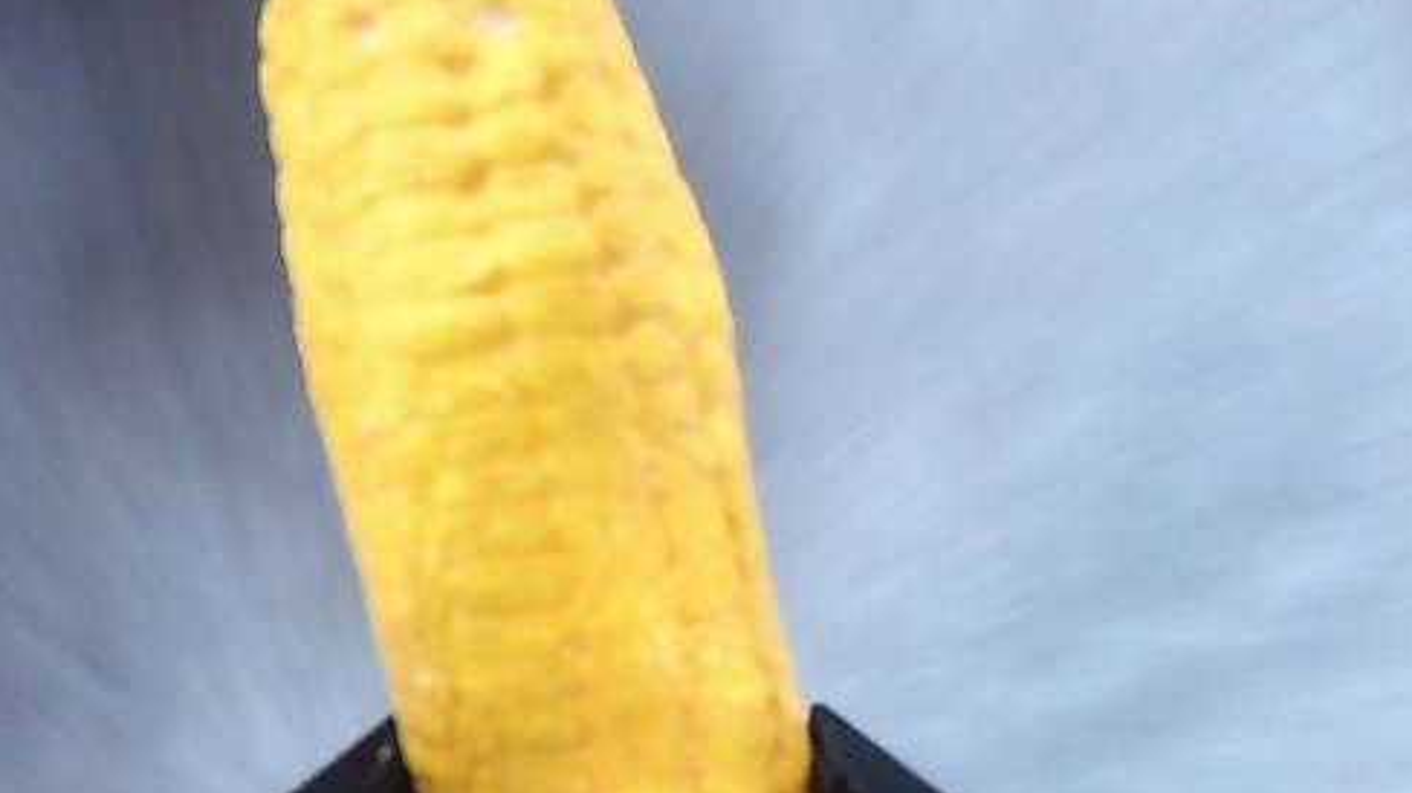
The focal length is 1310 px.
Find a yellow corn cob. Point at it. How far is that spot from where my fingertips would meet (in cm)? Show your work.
Where the fingertips would meet: pixel (614, 751), depth ≈ 13.3 cm
Yellow corn cob: pixel (507, 282), depth ≈ 11.0 cm
Forward = object depth − fingertip depth = 11.0 − 13.3 = -2.3 cm
Right of the fingertips ≈ -0.9 cm
Down from the fingertips ≈ -4.4 cm
Distance = √(forward² + right² + down²) = √((-2.3)² + (-0.9)² + (-4.4)²) = 5.0 cm
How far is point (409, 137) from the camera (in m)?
0.110
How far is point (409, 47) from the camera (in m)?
0.110
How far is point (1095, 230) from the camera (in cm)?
22.0
